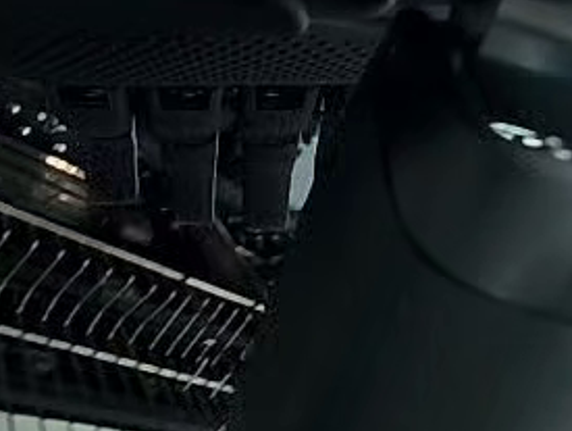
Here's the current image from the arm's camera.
The point at x=9, y=277 closer than 20cm to the lens?
A) Yes B) No

B

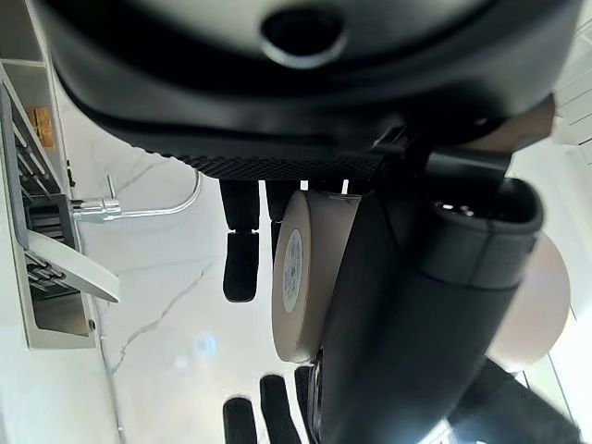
The point at x=117, y=422 closer than 30cm to the lens?
A) Yes B) No

B

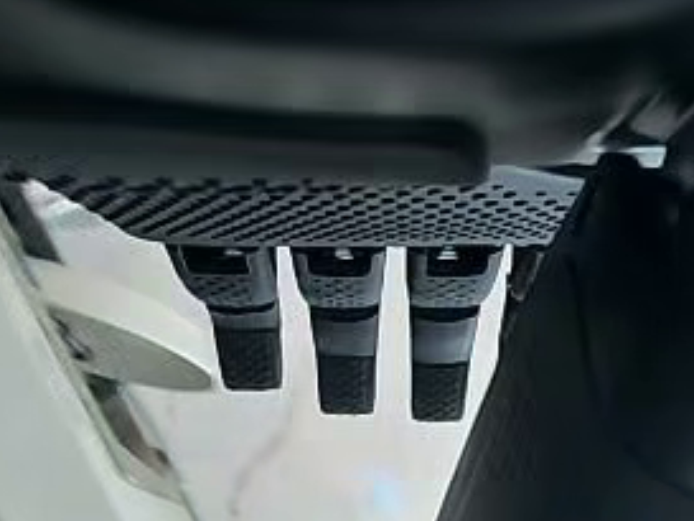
The point at x=420, y=80 closer than 3.2cm to the lens?
A) Yes B) No

B

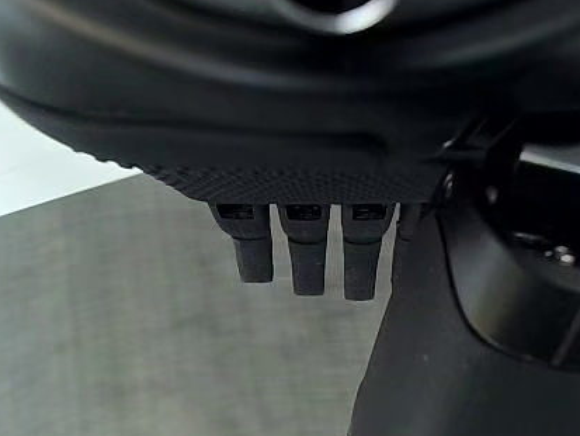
The point at x=149, y=384 closer than 90cm to the lens?
A) Yes B) No

A

